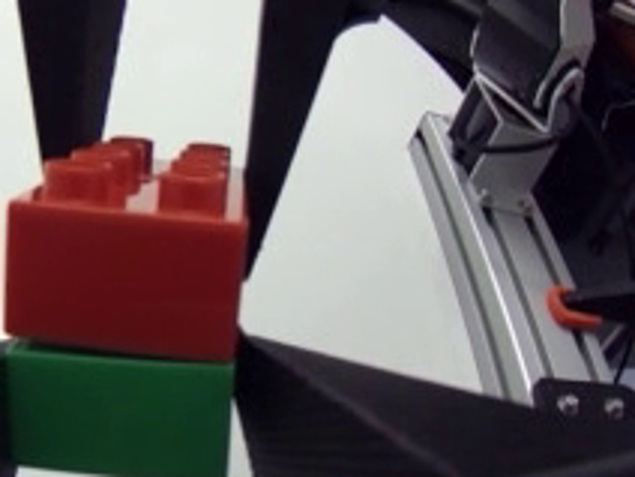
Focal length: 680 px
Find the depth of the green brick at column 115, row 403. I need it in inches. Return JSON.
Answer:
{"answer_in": 3.5}
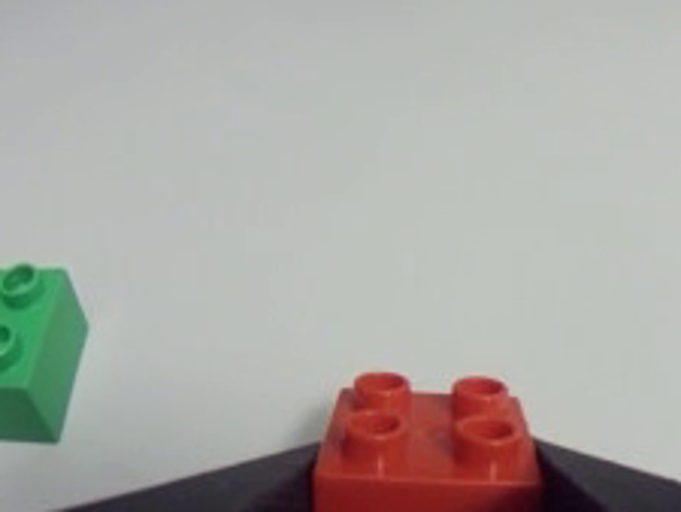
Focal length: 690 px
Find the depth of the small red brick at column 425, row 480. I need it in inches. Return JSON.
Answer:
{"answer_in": 3.5}
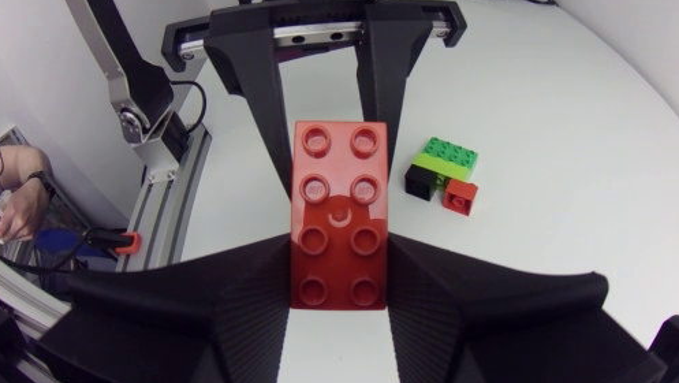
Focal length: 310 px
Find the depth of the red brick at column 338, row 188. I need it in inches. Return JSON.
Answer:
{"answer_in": 3.9}
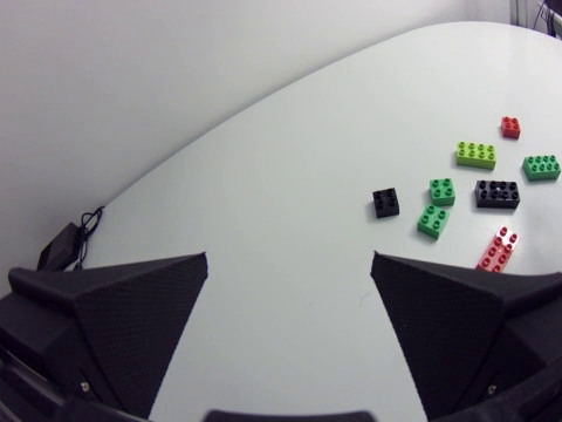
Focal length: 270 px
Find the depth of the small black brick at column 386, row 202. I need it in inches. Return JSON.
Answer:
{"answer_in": 12.8}
